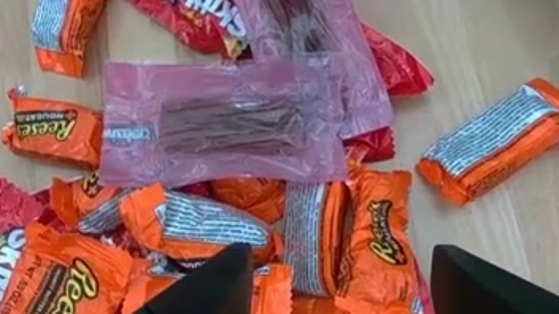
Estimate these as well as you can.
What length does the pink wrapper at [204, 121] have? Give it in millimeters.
Approx. 108 mm.
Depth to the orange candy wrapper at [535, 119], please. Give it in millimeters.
Approx. 225 mm.
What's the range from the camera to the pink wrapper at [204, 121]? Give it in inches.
Approx. 9.2 in.
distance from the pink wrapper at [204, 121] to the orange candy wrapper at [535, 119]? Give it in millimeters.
Approx. 149 mm.
